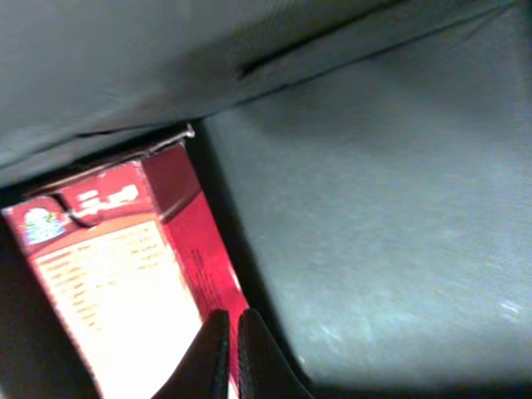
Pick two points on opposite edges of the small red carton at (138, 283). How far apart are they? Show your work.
Actual size ~ 7.0 cm
Opposite edges: (58, 315), (225, 250)
Size in the image = sqrt((225 - 58)**2 + (315 - 250)**2) = 179 px
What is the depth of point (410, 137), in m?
0.13
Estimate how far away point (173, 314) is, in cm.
12.8
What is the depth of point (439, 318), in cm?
14.7
